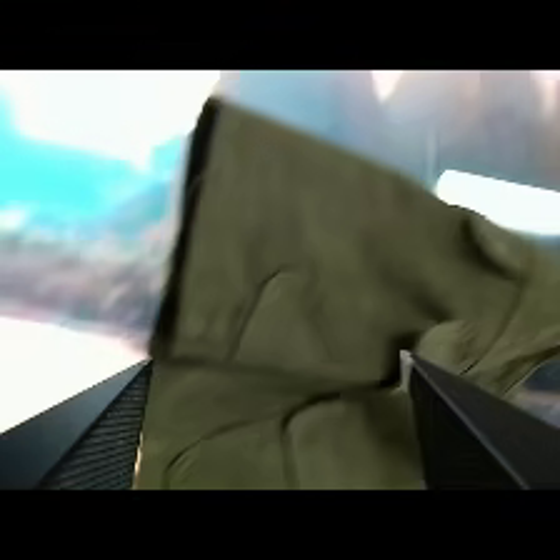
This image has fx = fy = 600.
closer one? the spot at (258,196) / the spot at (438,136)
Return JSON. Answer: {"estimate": "spot at (258,196)"}
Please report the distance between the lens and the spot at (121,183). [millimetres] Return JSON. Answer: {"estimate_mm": 343}
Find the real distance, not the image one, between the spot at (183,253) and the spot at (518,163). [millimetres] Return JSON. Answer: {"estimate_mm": 314}
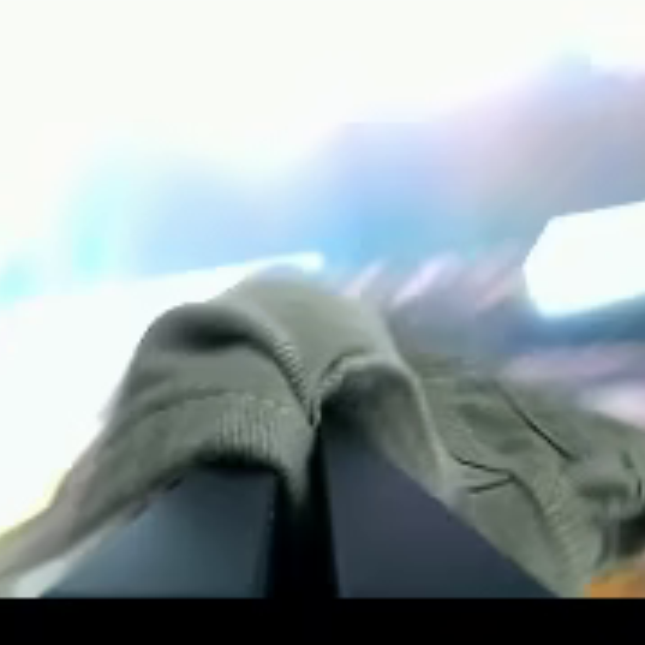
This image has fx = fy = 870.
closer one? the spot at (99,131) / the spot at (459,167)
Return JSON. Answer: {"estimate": "spot at (99,131)"}
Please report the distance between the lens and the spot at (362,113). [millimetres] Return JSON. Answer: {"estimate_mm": 715}
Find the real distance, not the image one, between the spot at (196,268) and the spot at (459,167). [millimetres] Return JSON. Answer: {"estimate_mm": 254}
